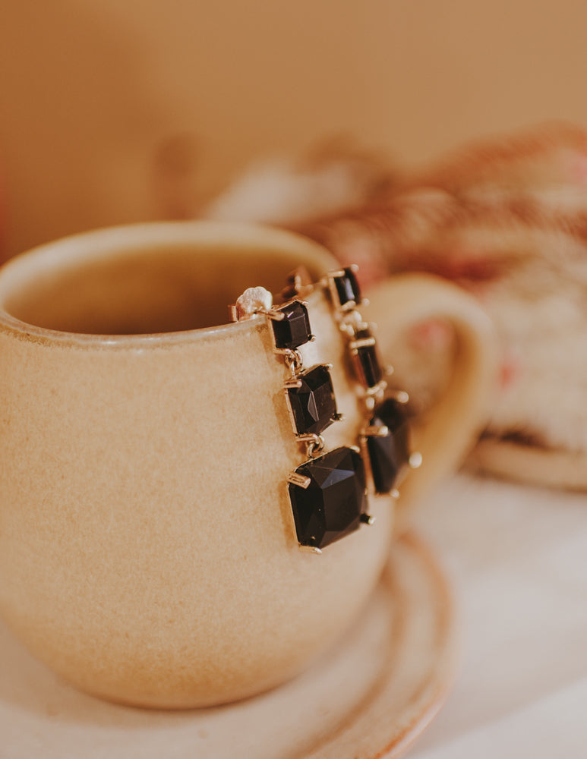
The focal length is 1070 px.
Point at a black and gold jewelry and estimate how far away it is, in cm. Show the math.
Pixel: (317, 410)
Edges: (298, 276), (353, 531)
Size in pixels = √((353 - 298)² + (531 - 276)²) = 261 px
True size ≈ 5.0 cm
Distance from the camera = focal length · true size / size in pixels = 1070 · 5.0 / 261 = 20.5 cm
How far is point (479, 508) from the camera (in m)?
0.304
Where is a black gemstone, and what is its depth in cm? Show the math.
Pixel: (329, 498)
Edges: (310, 545), (348, 448)
Size in pixels = √((348 - 310)² + (545 - 448)²) = 104 px
True size ≈ 2.0 cm
Distance from the camera = focal length · true size / size in pixels = 1070 · 2.0 / 104 = 20.6 cm
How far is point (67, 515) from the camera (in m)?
0.196
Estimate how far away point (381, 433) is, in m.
0.214
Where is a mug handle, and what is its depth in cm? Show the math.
Pixel: (466, 376)
Edges: (427, 275), (452, 469)
Size in pixels = √((452 - 427)² + (469 - 275)²) = 196 px
True size ≈ 4.7 cm
Distance from the camera = focal length · true size / size in pixels = 1070 · 4.7 / 196 = 25.7 cm
